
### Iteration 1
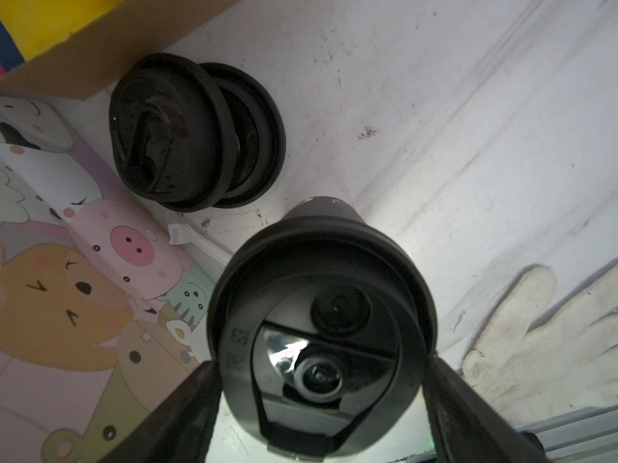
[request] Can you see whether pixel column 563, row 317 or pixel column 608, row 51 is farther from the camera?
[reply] Pixel column 563, row 317.
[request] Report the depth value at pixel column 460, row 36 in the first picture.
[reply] Approximately 15.7 centimeters.

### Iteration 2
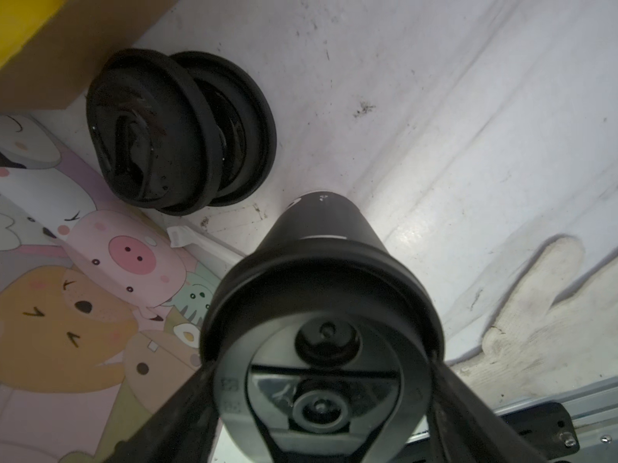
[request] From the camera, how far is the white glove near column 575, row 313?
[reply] Approximately 19.9 centimeters.
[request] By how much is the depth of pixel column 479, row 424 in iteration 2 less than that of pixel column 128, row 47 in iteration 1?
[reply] 8.7 centimeters.
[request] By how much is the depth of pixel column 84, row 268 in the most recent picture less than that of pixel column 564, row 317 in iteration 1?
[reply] 5.9 centimeters.
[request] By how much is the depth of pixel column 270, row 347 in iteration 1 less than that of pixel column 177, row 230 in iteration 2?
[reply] 10.9 centimeters.
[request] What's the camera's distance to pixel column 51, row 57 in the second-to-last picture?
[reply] Approximately 13.1 centimeters.
